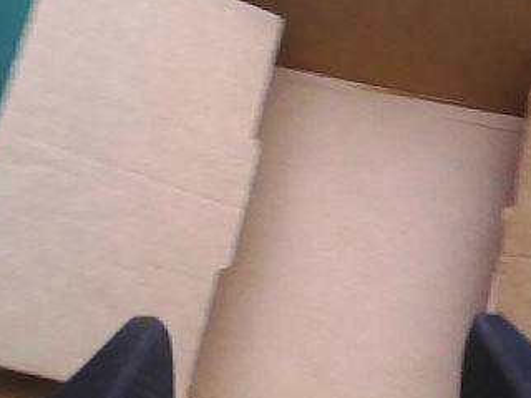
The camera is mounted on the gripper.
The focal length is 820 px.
> what depth is the box at (309, 155) at
Give it in meters.
The scene depth at the box at (309, 155) is 0.430 meters.
